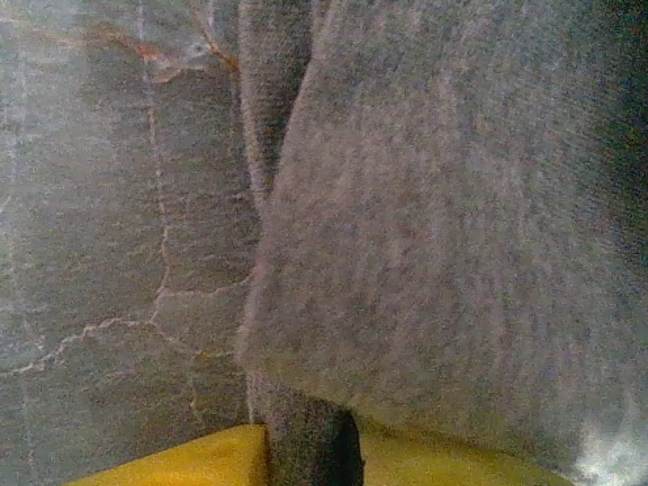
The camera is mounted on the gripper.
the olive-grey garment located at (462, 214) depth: 0.078 m
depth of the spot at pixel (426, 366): 0.077 m
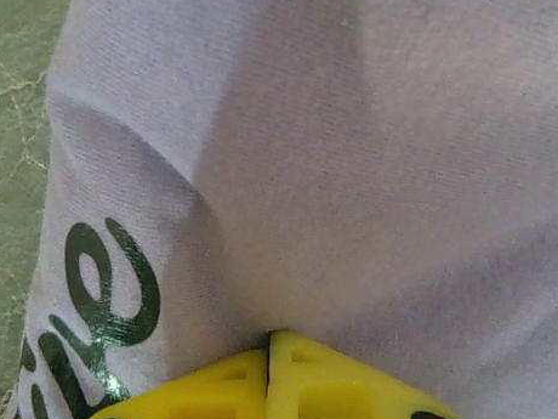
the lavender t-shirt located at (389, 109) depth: 0.093 m
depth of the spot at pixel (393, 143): 0.094 m
